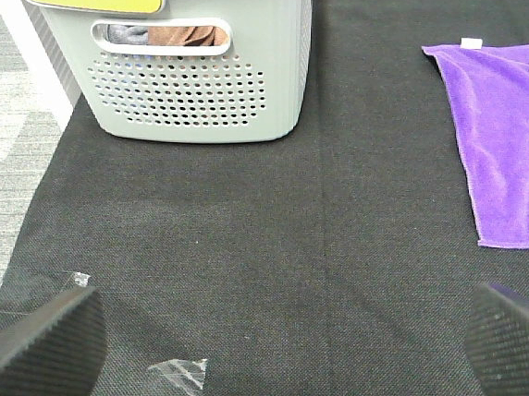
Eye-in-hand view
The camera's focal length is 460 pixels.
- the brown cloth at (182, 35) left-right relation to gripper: left
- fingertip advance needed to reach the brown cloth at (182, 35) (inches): 12.3
